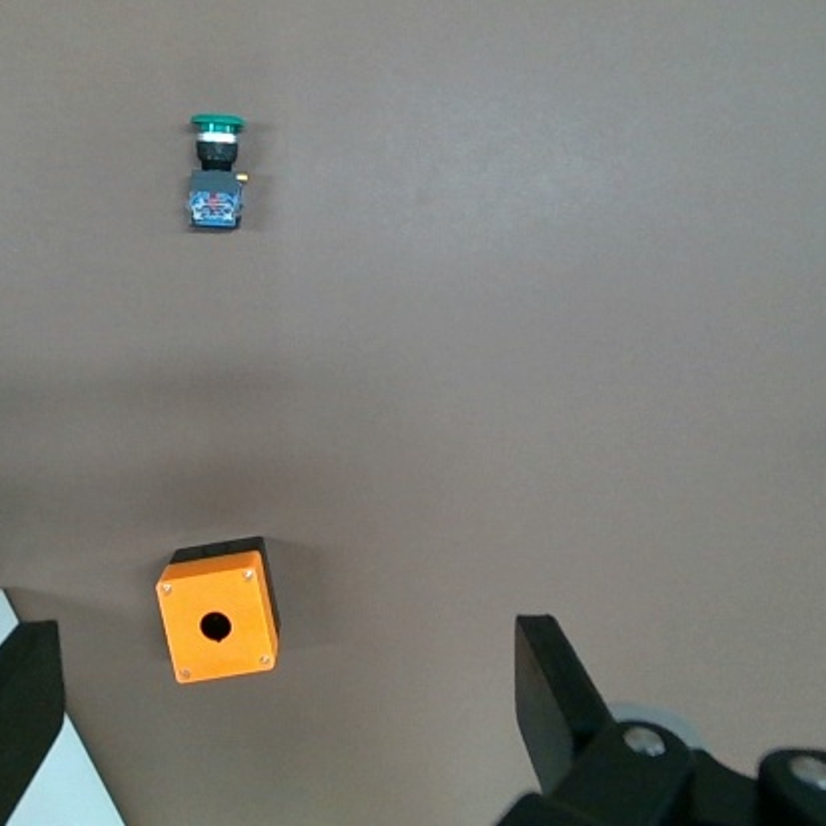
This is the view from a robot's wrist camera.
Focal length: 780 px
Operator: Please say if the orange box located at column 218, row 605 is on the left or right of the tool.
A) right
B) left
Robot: B)
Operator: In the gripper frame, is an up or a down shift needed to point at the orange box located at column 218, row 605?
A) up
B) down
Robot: B)
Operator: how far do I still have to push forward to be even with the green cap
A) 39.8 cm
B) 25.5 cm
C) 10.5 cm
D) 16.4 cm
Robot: A)
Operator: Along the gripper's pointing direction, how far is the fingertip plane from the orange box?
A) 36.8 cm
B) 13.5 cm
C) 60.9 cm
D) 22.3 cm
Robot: A)
